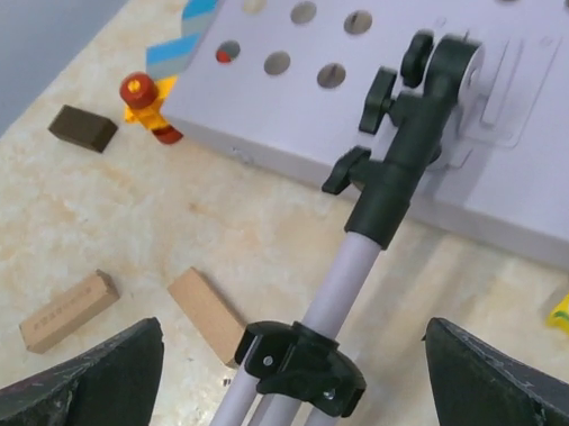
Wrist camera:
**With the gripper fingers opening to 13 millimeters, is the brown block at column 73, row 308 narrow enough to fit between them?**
no

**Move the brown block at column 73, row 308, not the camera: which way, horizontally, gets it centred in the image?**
right

